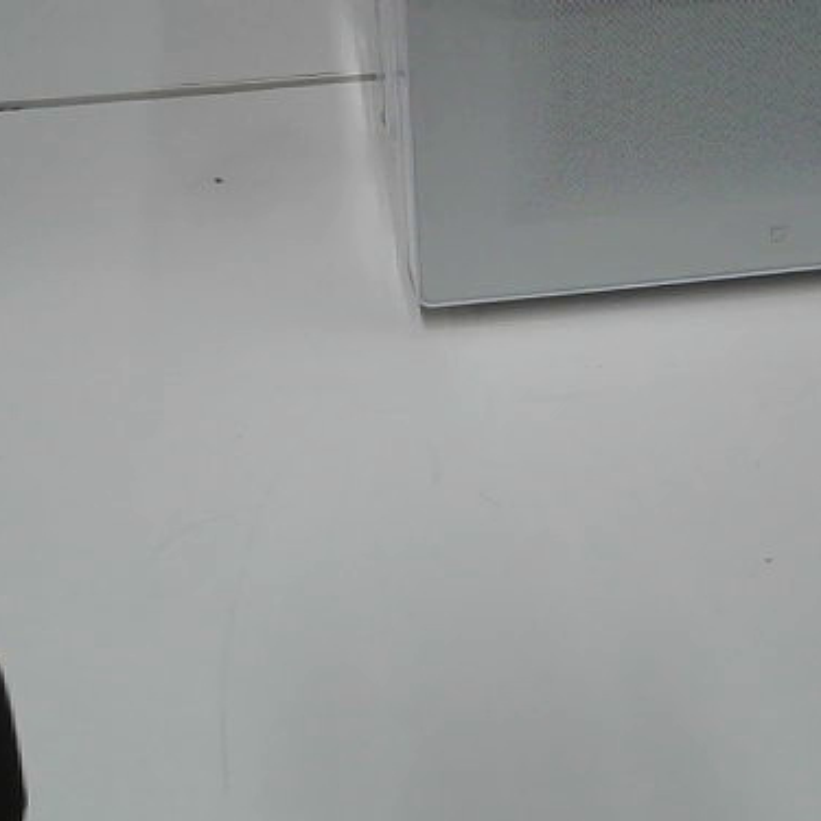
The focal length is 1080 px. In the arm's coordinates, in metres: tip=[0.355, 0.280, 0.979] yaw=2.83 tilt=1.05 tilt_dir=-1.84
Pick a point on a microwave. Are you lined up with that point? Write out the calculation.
Microwave: pixel (587, 143)
Where the gripper would land if lowered straight down: below the picture
Error right in the picture ≈ 0.057 m
Error up in the picture ≈ 0.358 m
Picture right, in the arm's axes = (cos(yaw), sin(yaw)) = (cos(2.83), sin(2.83)) = (-0.952, 0.307)
Picture up, in the arm's axes = (-sin(yaw), cos(yaw)) = (-0.307, -0.952)
Move = error right · picture right + error up · picture up = 0.057 · (-0.952, 0.307) + 0.358 · (-0.307, -0.952) = (-0.164, -0.323) m
New position = tip + move = (0.355, 0.280) + (-0.164, -0.323) = (0.191, -0.043) m
Length of the move = √((-0.164)² + (-0.323)²) = 0.362 m
Lined up (within 0.02 m)? 0.362 ≥ 0.02, so no
